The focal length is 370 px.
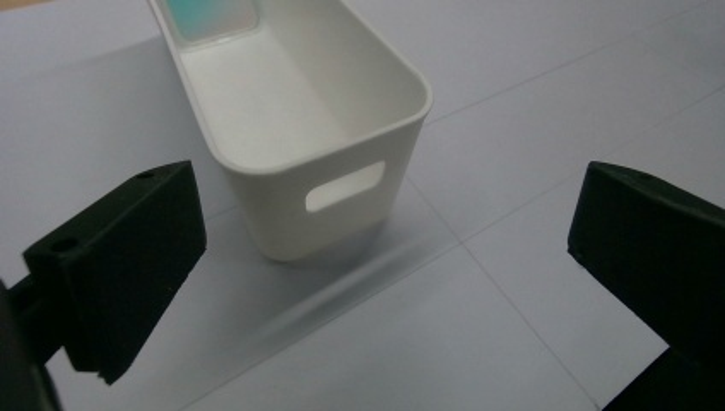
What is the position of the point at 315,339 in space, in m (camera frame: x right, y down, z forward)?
(-0.025, 0.070, 0.194)

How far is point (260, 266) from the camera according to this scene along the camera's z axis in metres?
0.214

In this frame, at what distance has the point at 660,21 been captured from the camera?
388 mm

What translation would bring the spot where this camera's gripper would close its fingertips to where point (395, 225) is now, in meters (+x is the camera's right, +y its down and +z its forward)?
(0.016, 0.017, 0.128)

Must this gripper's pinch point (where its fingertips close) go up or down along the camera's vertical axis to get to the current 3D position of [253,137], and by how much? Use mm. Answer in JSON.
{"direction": "up", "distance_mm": 44}

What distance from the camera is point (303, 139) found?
0.267m

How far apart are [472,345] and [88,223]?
18.6 cm

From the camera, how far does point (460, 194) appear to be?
0.827 ft

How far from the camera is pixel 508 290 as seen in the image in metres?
0.217

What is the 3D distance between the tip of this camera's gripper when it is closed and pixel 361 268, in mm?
118

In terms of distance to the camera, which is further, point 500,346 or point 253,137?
point 253,137

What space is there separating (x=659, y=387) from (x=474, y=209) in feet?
0.439

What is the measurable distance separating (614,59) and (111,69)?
1.458 ft

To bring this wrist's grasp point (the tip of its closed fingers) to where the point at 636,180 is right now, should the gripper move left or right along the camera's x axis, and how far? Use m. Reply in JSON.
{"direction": "right", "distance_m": 0.051}

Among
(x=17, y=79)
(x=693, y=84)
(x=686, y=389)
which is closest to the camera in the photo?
(x=686, y=389)

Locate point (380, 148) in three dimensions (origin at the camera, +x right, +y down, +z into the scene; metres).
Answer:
(0.008, -0.025, 0.158)

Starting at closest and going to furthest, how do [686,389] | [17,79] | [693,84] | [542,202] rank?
1. [686,389]
2. [542,202]
3. [17,79]
4. [693,84]

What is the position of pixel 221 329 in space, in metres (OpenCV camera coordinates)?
(-0.074, 0.065, 0.193)

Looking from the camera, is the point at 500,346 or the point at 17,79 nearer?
the point at 500,346

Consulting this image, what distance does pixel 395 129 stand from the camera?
0.500ft

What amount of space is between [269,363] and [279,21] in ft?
0.868

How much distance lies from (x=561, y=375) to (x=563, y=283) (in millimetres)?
54

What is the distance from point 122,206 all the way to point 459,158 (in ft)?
0.773

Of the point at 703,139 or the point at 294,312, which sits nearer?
the point at 294,312

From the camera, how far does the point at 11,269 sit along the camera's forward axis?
203 mm

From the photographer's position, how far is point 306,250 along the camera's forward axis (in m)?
0.210

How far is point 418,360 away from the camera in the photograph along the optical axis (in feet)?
0.629
